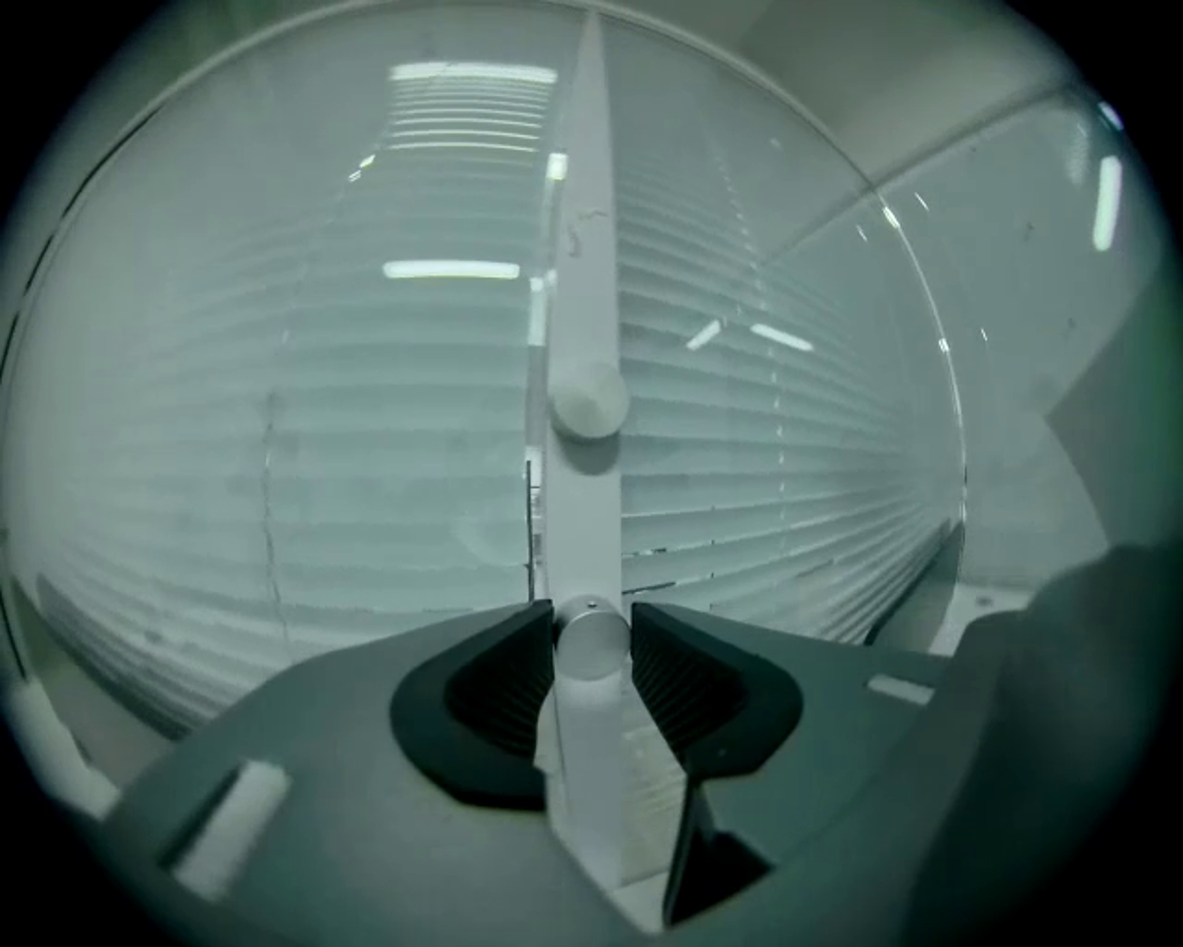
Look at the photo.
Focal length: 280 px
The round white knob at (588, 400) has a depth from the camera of 0.100 m.
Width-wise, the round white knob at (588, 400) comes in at 0.029 m.
